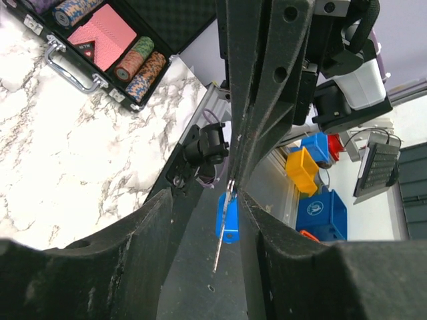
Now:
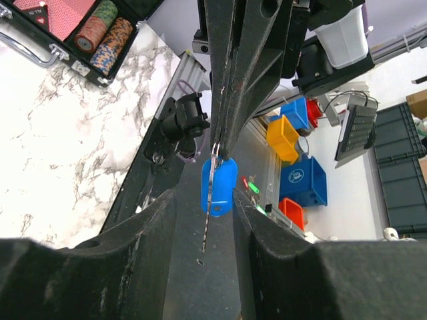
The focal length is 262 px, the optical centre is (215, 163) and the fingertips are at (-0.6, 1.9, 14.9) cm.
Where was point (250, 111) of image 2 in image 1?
[264, 152]
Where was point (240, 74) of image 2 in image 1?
[254, 125]
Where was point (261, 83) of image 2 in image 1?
[275, 129]
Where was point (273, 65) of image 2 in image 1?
[285, 115]
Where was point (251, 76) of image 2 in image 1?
[264, 126]
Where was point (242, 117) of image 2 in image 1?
[255, 158]
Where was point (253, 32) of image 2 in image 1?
[267, 93]
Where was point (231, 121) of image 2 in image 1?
[245, 162]
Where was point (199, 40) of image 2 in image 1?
[224, 89]
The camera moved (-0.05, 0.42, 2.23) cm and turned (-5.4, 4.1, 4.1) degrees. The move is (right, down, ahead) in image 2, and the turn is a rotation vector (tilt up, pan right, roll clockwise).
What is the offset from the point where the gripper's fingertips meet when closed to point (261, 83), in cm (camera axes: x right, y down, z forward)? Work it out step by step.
Same point in image 1: (275, 129)
Lens distortion: small, but the shift is too small to rely on once the turn is undone
Estimated depth ≈ 17.9 cm
Right of the camera = (x − centre x) × depth ÷ focal length = (261 − 215) × 17.9 ÷ 262 = 3.1 cm
Down from the camera = (y − centre y) × depth ÷ focal length = (83 − 163) × 17.9 ÷ 262 = -5.5 cm
Offset = (right, down, depth) − fingertips = (3.1, -5.5, 17.9) − (-0.6, 1.9, 14.9) = (3.7, -7.4, 3.0) cm
Between the fingers? no
